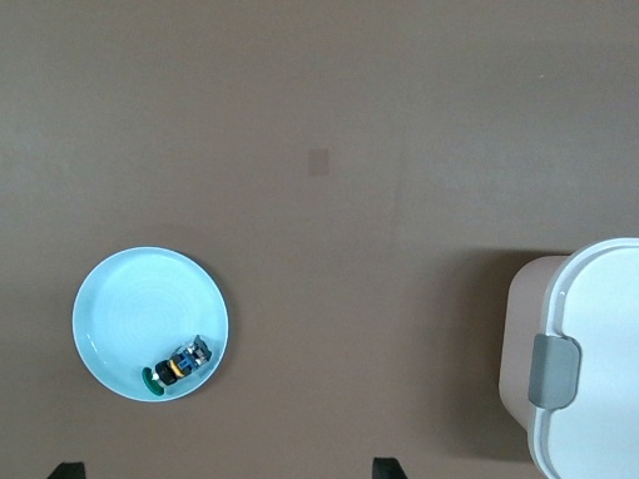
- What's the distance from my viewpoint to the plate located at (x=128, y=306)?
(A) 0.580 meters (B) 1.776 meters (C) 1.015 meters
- A
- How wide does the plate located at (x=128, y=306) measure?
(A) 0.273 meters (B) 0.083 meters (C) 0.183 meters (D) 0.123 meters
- C
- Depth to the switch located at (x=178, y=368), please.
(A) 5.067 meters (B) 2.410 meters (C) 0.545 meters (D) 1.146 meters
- C
